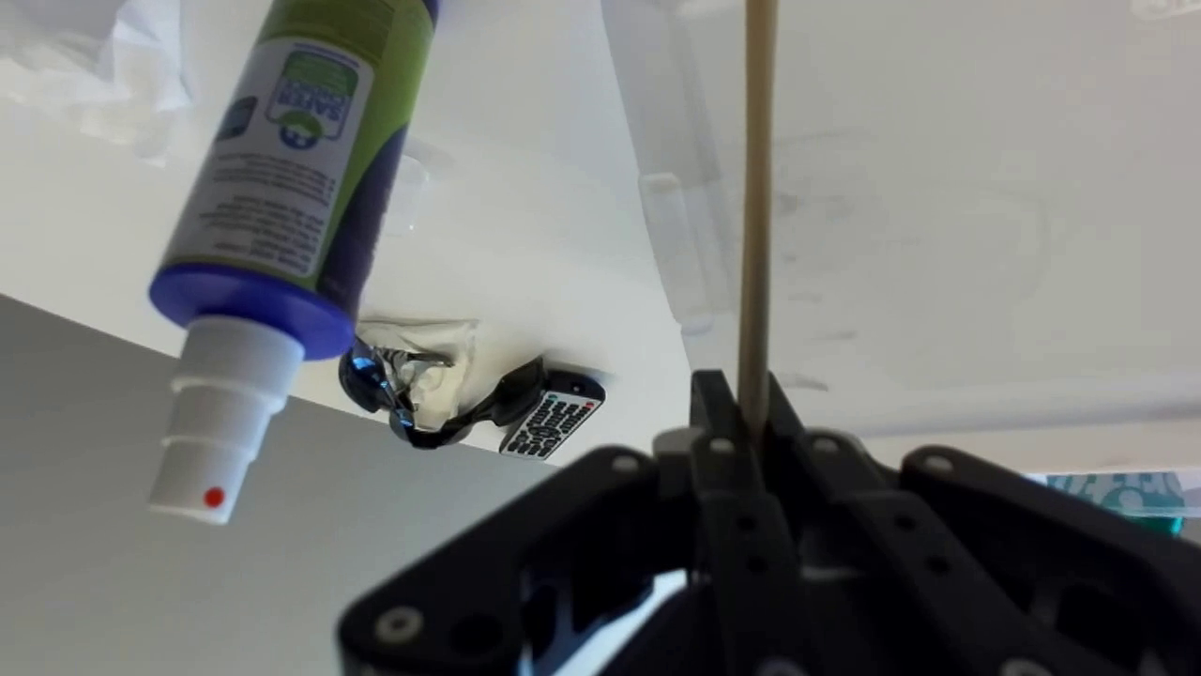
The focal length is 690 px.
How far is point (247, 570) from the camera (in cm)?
157.3
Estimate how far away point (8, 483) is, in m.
1.403
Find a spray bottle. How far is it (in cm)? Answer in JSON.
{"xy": [260, 278], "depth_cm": 16.9}
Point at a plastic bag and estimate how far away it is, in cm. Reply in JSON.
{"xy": [89, 50], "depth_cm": 22.4}
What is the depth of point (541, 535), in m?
0.101
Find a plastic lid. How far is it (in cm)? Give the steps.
Pixel: (239, 360)
Endpoints: (192, 517), (252, 321)
Size in the image = √((252 - 192)² + (517 - 321)²) = 205 px
Physical size ≈ 4.9 cm
Depth = focal length · physical size / size in the image = 690 · 4.9 / 205 = 16.5 cm
